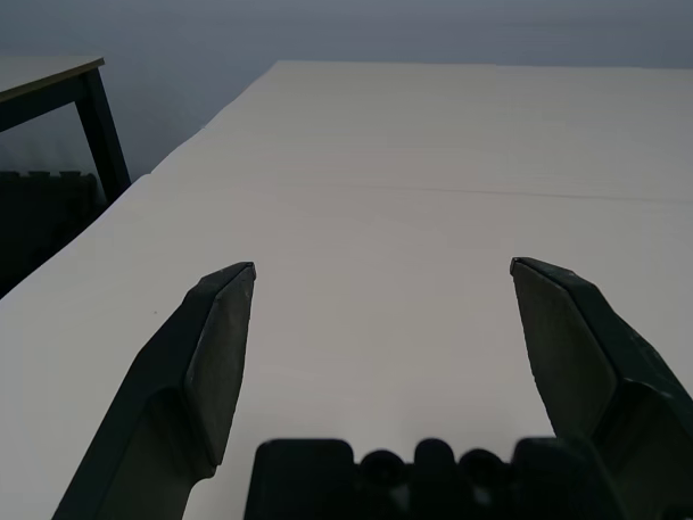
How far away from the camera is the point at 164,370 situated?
3.11 inches

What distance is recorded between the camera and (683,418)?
70mm

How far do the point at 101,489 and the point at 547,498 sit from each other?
0.06m

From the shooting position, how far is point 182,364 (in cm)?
8.0

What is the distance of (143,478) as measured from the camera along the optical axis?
0.235 ft

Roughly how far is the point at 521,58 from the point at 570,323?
2.559 feet

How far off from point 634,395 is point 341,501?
0.06m

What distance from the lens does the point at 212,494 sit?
0.552ft

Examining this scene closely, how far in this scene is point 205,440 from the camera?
0.09 metres

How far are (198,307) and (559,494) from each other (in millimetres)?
73

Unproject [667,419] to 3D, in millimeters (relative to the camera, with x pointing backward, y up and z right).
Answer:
(-73, -26, 53)

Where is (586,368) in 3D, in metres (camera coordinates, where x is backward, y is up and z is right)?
(-0.088, -0.021, 0.047)

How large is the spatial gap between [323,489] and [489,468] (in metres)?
0.02

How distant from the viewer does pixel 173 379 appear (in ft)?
0.25

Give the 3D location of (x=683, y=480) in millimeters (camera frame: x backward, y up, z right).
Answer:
(-68, -34, 52)

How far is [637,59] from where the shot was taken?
0.72 meters

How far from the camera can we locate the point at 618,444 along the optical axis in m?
0.08
